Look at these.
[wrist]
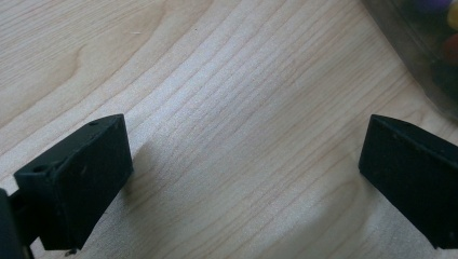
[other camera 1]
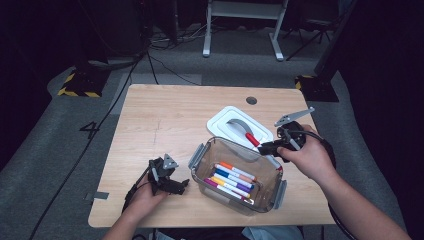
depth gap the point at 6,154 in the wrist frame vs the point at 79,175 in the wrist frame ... 38 millimetres
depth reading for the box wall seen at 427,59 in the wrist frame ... 115 millimetres
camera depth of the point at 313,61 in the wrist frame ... 117 millimetres
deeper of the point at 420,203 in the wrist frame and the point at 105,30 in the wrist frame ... The point at 105,30 in the wrist frame
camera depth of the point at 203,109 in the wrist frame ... 107 millimetres
